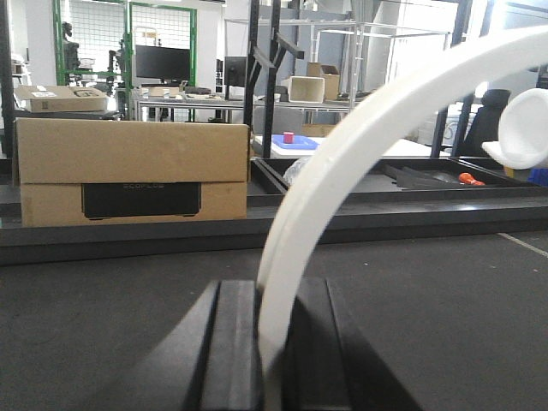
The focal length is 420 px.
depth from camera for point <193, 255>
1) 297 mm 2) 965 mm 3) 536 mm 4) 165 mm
2
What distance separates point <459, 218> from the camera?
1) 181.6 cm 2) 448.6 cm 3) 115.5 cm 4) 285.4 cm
3
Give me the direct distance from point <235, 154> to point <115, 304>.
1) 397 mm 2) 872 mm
1
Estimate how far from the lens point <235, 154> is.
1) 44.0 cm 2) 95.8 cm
2
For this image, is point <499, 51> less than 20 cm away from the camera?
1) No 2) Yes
2
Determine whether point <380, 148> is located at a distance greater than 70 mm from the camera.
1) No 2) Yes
2
